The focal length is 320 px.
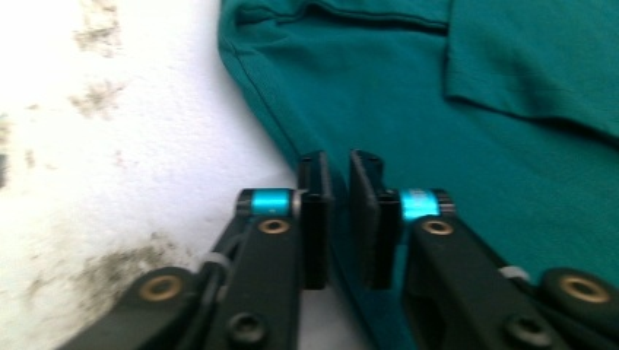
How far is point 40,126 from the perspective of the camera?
118 millimetres

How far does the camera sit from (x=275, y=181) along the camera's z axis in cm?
11.5

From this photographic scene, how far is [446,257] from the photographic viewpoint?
0.203 feet

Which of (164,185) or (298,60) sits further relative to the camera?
(298,60)

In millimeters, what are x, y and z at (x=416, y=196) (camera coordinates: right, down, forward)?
(28, 5, 82)

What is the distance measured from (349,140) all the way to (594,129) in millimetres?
101

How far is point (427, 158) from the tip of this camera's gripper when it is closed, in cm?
3.7

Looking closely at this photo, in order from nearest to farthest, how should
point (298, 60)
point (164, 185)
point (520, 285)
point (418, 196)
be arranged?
point (520, 285) < point (418, 196) < point (164, 185) < point (298, 60)

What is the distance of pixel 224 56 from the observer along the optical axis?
13.2cm

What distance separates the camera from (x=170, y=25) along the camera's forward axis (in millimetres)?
147

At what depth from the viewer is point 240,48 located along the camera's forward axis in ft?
0.434

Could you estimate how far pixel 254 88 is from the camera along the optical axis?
0.127 meters

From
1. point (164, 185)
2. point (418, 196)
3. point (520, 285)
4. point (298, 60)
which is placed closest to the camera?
point (520, 285)

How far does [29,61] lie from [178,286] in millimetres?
136

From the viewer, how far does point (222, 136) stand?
12.2 cm

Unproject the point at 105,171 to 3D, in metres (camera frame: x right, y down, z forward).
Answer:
(-0.072, -0.001, 0.112)

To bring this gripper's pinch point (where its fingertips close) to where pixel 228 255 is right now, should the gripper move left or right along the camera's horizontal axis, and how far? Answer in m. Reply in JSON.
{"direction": "left", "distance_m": 0.028}

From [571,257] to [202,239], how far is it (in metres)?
0.116

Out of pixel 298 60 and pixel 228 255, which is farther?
pixel 298 60

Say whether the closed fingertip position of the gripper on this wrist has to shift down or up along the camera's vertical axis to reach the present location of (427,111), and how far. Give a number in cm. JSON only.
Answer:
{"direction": "up", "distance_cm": 2.8}

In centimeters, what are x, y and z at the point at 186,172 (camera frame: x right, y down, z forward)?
(-4.4, -0.1, 11.4)

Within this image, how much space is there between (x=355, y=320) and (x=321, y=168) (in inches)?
1.75

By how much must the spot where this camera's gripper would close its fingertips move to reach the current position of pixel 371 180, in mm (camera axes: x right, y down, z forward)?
(7, -1, -27)

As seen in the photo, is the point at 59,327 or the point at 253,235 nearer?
the point at 253,235

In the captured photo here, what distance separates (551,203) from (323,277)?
9.3cm

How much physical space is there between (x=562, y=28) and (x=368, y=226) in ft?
0.525

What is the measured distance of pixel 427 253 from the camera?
64 millimetres
